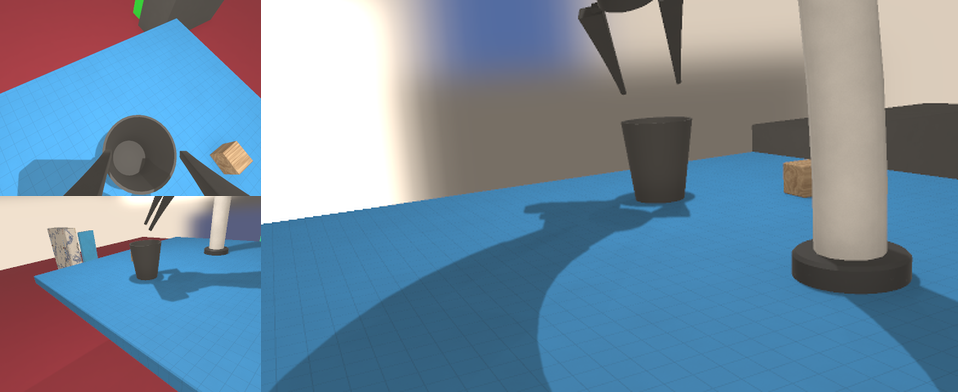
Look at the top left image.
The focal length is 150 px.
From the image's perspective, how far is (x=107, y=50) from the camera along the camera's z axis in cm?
37.7

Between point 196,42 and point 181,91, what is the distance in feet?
0.570

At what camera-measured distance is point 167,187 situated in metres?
0.268

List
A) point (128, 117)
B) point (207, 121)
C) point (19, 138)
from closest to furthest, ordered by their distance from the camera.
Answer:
1. point (128, 117)
2. point (19, 138)
3. point (207, 121)

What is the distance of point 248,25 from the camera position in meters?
1.883

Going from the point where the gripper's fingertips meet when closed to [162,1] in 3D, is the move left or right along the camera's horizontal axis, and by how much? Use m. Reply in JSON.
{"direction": "right", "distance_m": 0.234}

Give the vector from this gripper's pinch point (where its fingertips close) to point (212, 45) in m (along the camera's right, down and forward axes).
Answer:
(0.857, -0.611, 1.488)

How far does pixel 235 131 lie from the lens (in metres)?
0.333

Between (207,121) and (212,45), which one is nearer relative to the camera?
(207,121)

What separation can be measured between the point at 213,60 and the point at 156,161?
32.5 centimetres

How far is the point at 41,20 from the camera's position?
143.4 centimetres

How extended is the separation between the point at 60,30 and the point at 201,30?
1.453 meters

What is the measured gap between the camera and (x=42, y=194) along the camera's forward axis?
238 mm

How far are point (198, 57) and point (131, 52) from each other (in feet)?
0.592

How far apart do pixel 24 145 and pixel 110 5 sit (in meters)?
1.763

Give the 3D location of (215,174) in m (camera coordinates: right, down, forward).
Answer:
(0.058, 0.052, 0.105)

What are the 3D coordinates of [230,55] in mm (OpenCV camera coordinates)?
(1043, -443, 1609)

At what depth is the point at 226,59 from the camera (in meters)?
1.577

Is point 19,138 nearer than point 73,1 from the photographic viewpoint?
Yes

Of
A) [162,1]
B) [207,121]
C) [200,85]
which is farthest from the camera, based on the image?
[162,1]

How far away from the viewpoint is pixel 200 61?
0.407 meters

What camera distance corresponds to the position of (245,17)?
194.5 cm

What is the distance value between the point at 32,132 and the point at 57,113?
0.165ft

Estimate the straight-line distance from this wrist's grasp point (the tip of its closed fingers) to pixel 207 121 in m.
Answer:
0.240

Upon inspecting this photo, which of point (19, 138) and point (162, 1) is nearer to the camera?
point (19, 138)

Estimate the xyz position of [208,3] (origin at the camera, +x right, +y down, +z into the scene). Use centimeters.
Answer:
(72.8, -88.5, 144.7)
